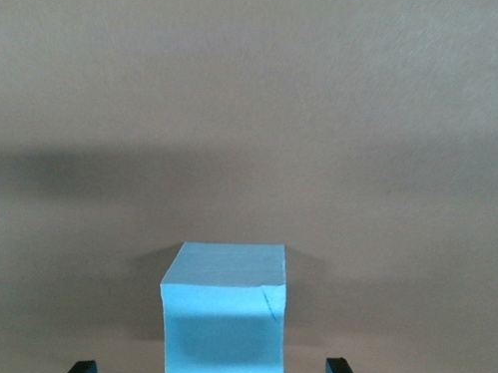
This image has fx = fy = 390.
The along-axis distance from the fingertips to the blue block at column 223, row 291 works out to 2 centimeters.
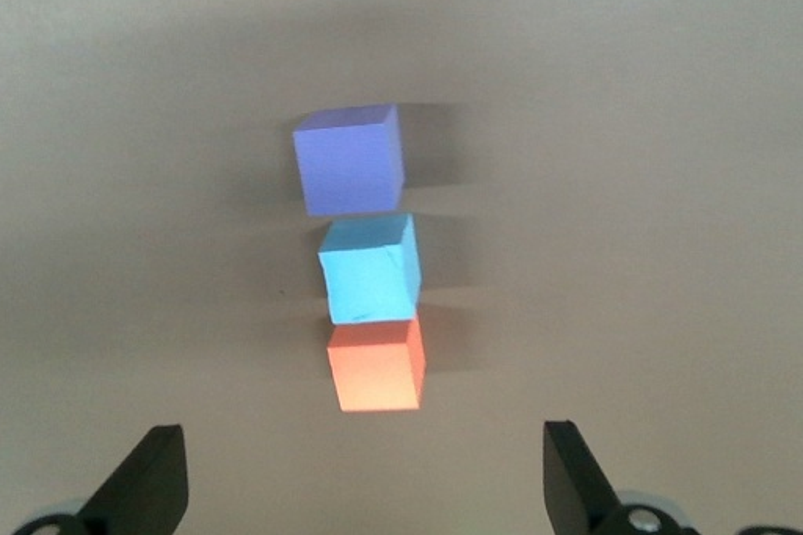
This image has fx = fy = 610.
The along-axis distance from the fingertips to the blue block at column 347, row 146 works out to 24 centimeters.
